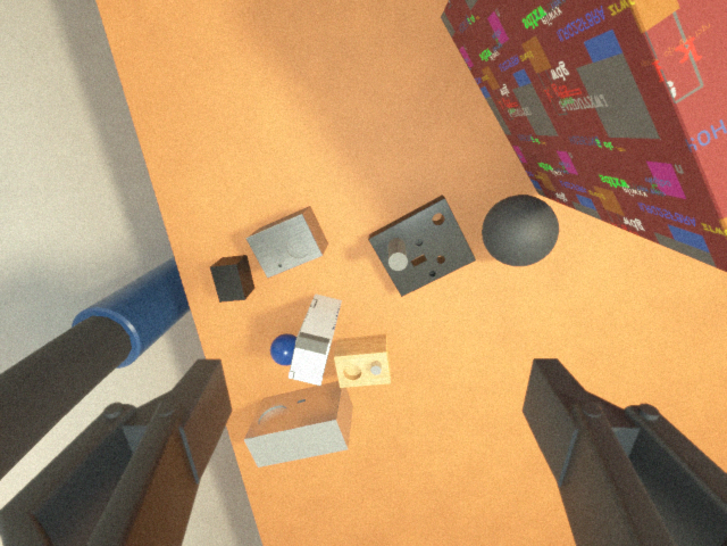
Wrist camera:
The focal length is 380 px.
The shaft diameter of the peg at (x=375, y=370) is 1.3 cm.
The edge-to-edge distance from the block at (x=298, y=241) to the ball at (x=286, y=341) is 8.6 cm.
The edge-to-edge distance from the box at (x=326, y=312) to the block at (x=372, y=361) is 0.8 cm.
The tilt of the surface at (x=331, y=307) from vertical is 0 degrees.
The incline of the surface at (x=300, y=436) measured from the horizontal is 0 degrees.
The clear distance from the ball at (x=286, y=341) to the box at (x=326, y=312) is 1.1 cm.
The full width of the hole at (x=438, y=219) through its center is 1.3 cm.
